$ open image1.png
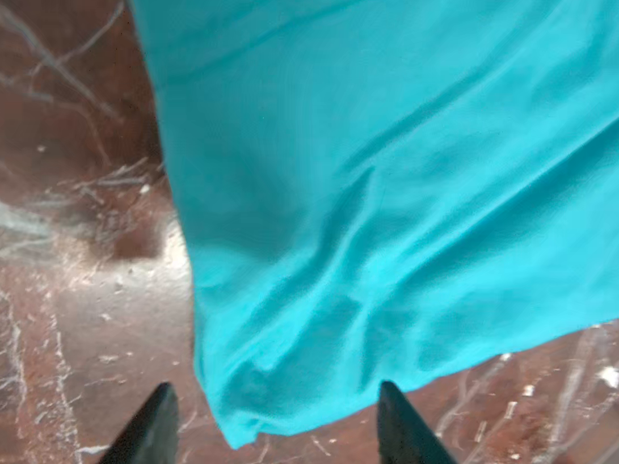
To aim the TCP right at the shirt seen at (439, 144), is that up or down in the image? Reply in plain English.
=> Head up to aim at the shirt seen at (439, 144).
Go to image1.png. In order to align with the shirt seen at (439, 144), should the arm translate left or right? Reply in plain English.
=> Easy: right.
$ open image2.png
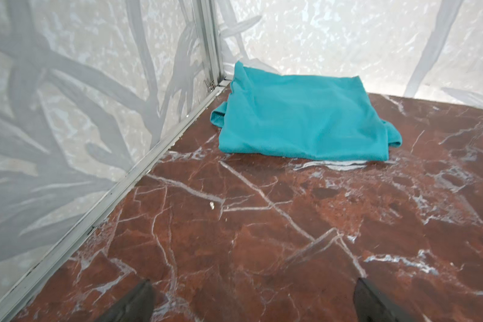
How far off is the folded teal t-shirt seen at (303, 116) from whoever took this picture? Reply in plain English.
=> It's 10.8 inches away.
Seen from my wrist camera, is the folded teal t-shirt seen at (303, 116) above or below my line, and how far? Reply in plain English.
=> Around 1.2 inches up, I think.
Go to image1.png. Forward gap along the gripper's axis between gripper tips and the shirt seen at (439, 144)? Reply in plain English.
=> Roughly 2.0 inches.
